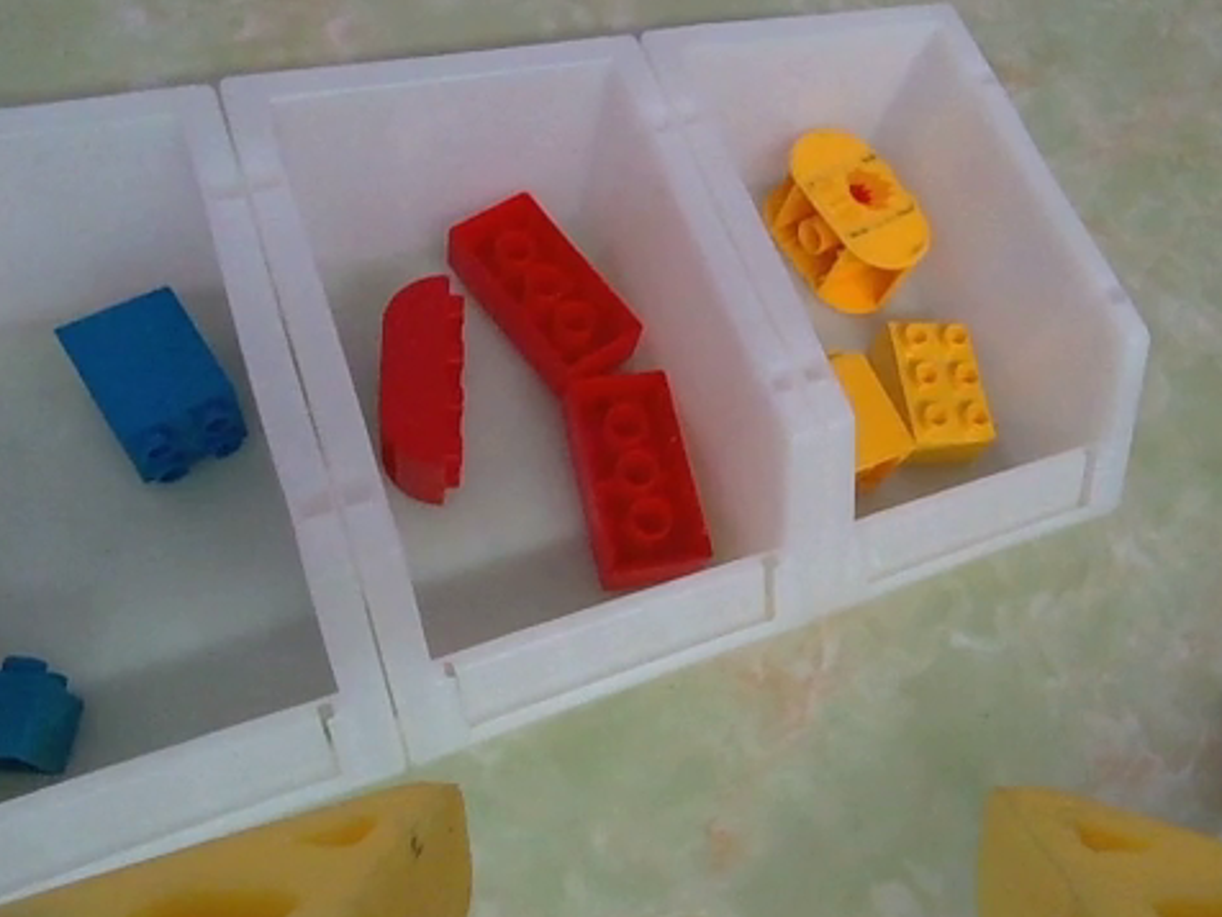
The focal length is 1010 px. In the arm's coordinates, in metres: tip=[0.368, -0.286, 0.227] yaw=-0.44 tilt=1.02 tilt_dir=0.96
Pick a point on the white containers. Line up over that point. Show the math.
White containers: pixel (789, 486)
Spot straight below the gripper: (526, 908)
Gap right in the image: about 0.054 m
Gap up in the image: about 0.103 m
Image right, in the arm's axes = (cos(yaw), sin(yaw)) = (cos(-0.44), sin(-0.44)) = (0.905, -0.426)
Image up, in the arm's axes = (-sin(yaw), cos(yaw)) = (0.426, 0.905)
Move = gap right * image right + gap up * image up = 0.054 * (0.905, -0.426) + 0.103 * (0.426, 0.905) = (0.093, 0.070) m
Goal = tip + move = (0.368, -0.286) + (0.093, 0.070) = (0.461, -0.216) m
Distance to move = sqrt(0.093^2 + 0.070^2) = 0.116 m
Lined up already (within 0.02 m)? 0.116 >= 0.02, so no
